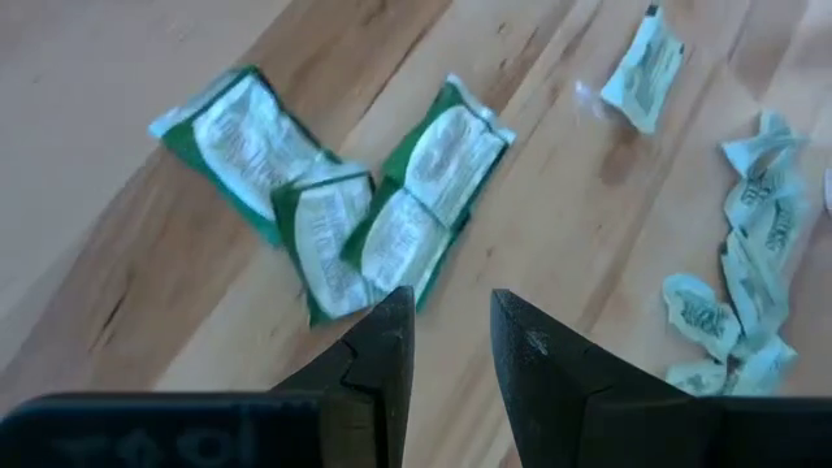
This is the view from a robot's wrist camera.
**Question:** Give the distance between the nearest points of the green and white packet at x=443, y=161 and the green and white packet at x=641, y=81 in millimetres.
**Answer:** about 57 mm

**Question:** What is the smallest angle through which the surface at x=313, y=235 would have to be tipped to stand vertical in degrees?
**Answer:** about 87°

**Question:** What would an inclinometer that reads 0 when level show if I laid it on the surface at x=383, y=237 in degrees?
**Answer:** about 4°

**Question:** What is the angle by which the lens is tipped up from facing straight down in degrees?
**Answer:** about 22°

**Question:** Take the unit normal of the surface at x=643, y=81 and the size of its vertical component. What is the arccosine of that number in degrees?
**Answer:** about 7°

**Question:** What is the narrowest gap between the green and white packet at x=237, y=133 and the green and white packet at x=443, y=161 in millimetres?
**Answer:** about 23 mm

